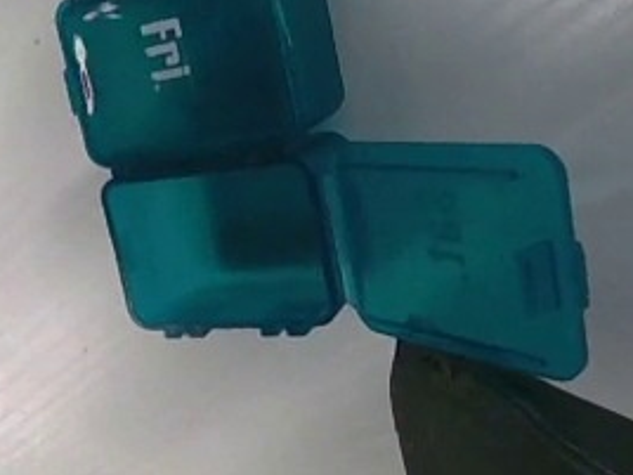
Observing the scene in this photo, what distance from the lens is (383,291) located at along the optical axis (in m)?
0.13

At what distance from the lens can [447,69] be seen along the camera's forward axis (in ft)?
0.49

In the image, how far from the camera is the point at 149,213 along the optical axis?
0.472 ft

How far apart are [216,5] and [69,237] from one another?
0.07 metres

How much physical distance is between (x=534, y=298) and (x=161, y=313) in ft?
0.20

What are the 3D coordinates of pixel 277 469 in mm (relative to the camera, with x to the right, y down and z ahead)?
(-8, 45, 181)

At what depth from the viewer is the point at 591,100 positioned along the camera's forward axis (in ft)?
0.47

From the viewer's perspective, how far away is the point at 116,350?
186mm

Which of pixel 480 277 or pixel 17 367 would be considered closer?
pixel 480 277

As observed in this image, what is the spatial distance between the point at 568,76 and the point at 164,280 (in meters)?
0.07

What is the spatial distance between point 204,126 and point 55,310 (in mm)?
70

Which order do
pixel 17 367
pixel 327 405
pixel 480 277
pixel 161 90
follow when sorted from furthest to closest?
pixel 17 367 → pixel 327 405 → pixel 161 90 → pixel 480 277

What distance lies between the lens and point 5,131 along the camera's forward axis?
0.589 feet

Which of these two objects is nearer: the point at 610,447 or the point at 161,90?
the point at 610,447

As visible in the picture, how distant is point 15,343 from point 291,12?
0.340 ft

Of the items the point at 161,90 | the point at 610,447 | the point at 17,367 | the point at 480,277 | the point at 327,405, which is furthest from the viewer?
the point at 17,367

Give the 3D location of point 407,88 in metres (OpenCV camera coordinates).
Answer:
(0.014, -0.024, 0.151)

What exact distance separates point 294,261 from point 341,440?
51mm

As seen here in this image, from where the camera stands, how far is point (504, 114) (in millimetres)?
148

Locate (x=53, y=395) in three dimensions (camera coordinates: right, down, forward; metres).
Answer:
(-0.057, 0.035, 0.196)

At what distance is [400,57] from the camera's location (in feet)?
0.49

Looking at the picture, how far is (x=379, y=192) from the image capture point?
124mm

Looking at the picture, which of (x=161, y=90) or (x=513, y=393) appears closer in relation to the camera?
(x=513, y=393)
